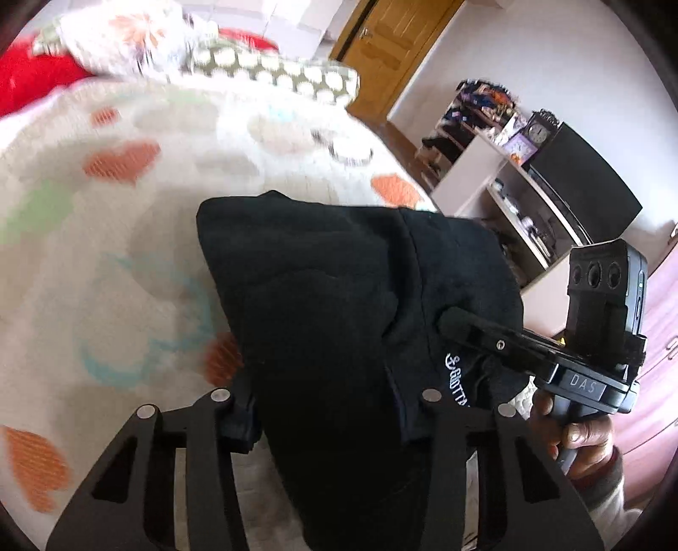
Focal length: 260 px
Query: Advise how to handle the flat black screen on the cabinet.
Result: Hold it by its edges with both hands and avoid pressing on the screen.
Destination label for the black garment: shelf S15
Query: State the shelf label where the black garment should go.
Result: Shelf S15
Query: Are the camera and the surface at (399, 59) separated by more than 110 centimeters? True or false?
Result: true
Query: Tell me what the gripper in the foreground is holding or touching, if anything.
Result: It is touching a piece of black fabric that looks like a garment.
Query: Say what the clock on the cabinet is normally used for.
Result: It is used for telling the time.
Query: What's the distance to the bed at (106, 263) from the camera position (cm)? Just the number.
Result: 13.6
